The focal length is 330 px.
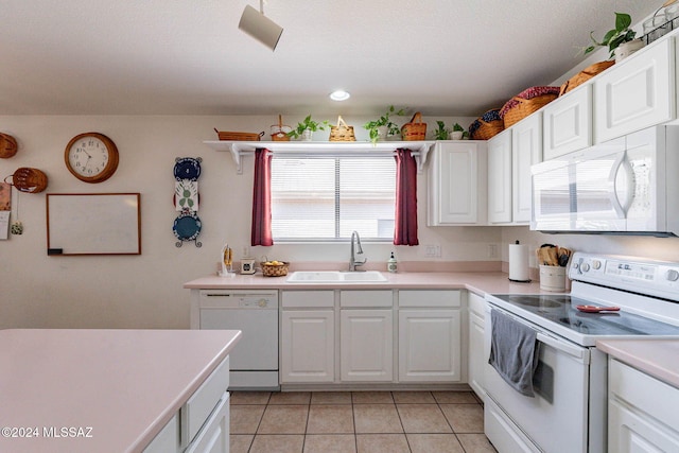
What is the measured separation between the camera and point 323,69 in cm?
230

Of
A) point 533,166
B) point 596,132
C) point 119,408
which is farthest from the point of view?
point 533,166

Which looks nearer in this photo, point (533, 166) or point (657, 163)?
point (657, 163)

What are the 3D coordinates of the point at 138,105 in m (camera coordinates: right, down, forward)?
(-1.76, -1.06, 2.93)

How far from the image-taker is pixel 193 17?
1.75m

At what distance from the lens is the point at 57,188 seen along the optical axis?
3.16 metres

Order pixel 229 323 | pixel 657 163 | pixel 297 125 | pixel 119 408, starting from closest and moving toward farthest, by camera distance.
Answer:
pixel 119 408
pixel 657 163
pixel 229 323
pixel 297 125

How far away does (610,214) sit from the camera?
4.77ft

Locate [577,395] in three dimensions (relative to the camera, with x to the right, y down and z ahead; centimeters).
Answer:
(92, 65, 129)

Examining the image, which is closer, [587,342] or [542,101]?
[587,342]

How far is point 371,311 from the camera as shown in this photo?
254 cm

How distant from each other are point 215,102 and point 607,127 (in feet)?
8.92

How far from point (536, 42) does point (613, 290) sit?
1.46 m

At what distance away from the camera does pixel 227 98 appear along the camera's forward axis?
2.78 m

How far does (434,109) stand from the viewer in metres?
3.05

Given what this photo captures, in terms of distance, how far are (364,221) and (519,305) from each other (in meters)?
1.68

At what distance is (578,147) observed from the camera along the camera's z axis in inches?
69.0

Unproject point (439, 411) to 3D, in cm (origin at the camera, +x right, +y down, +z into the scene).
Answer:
(71, 130, 236)

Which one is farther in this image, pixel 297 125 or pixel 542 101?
pixel 297 125

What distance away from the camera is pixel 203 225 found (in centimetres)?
316

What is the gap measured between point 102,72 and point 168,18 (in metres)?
0.95

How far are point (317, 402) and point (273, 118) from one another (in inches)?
98.1

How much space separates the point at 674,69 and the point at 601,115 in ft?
1.14
